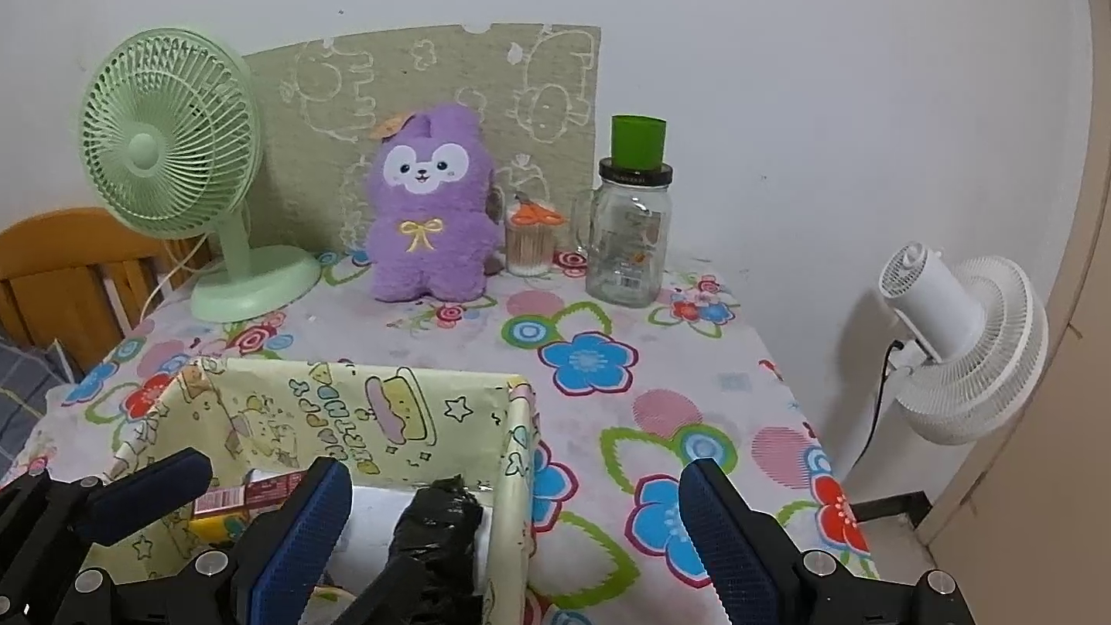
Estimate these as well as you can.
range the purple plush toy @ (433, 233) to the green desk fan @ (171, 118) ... 28 centimeters
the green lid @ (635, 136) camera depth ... 40 centimeters
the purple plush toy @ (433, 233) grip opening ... 12 centimeters
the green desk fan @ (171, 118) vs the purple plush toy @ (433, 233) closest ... the green desk fan
